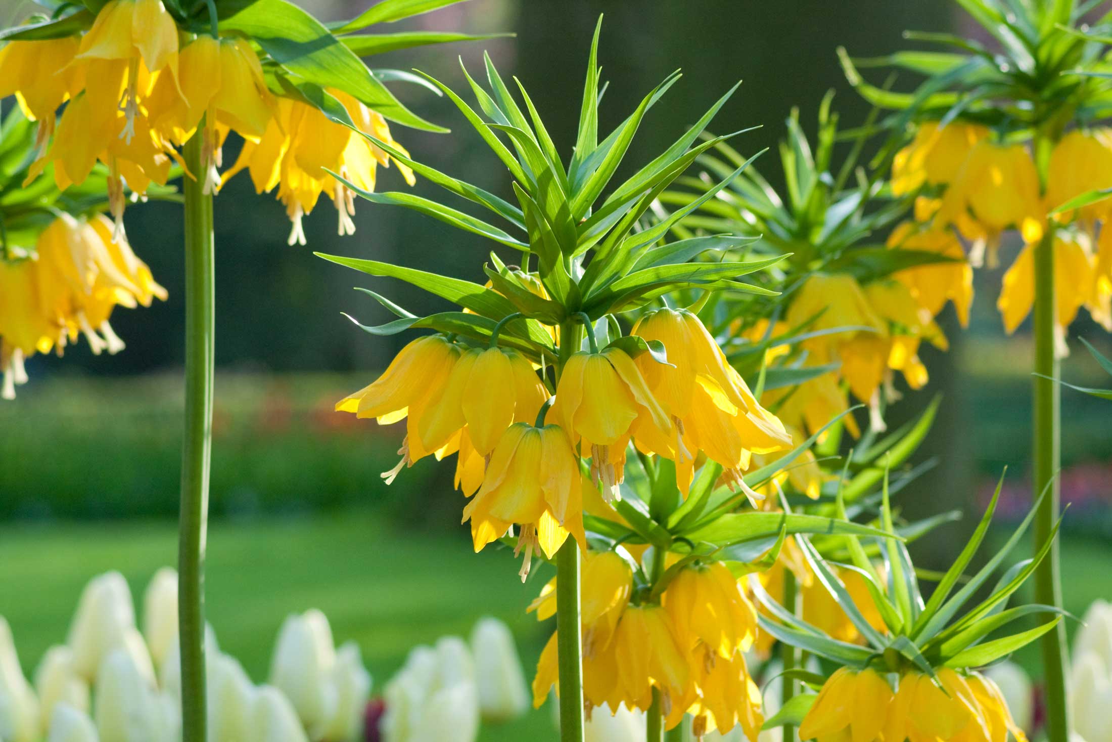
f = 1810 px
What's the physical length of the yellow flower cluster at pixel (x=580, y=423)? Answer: Roughly 4.8 inches.
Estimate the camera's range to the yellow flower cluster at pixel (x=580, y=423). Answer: Roughly 19.8 inches.
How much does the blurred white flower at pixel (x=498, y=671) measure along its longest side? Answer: Roughly 2.2 inches.
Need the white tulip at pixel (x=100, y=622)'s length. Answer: Roughly 2.4 inches.
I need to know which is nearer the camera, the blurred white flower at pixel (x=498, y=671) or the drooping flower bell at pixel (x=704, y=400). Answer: The drooping flower bell.
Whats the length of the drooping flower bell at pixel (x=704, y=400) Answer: Roughly 2.4 inches.
